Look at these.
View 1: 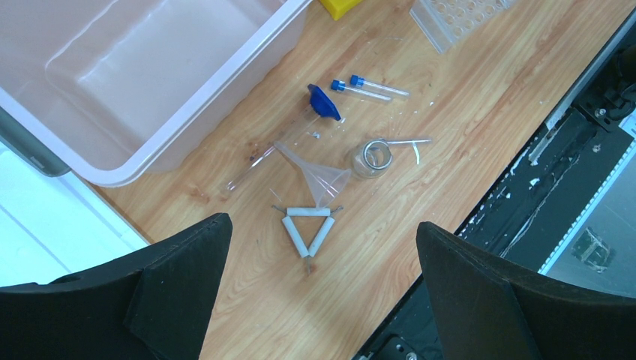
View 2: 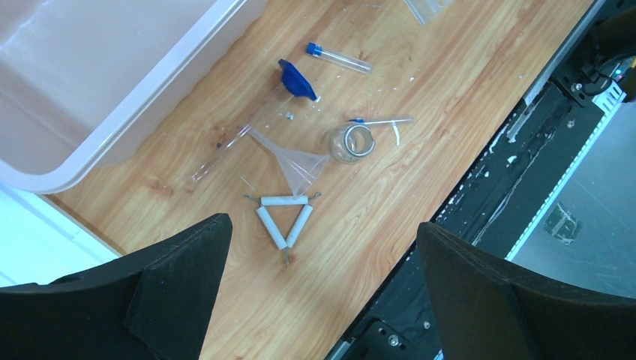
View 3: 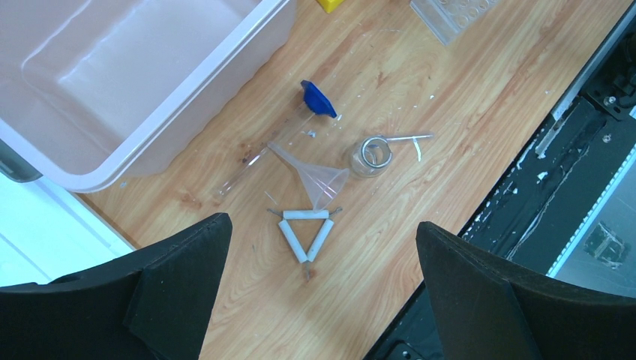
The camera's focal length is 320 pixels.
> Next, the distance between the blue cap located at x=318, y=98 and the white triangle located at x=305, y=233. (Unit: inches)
6.3
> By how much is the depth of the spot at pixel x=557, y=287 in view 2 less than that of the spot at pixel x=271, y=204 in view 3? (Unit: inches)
12.6
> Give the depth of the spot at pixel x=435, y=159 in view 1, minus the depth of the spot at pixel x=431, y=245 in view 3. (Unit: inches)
12.3
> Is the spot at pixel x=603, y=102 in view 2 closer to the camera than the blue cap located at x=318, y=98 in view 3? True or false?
false
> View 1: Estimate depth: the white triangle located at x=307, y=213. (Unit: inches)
16.2
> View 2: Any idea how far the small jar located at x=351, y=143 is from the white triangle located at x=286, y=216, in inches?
4.9
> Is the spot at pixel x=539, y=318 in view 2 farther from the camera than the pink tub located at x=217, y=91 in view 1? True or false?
false
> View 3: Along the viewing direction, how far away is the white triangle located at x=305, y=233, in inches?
15.6
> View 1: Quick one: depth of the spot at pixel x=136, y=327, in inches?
3.0
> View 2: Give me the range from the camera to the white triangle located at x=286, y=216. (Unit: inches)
15.4
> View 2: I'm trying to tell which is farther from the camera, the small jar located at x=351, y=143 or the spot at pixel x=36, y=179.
small jar located at x=351, y=143
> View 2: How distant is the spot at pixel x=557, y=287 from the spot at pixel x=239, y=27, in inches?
13.5
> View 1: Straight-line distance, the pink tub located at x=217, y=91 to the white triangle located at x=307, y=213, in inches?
7.5
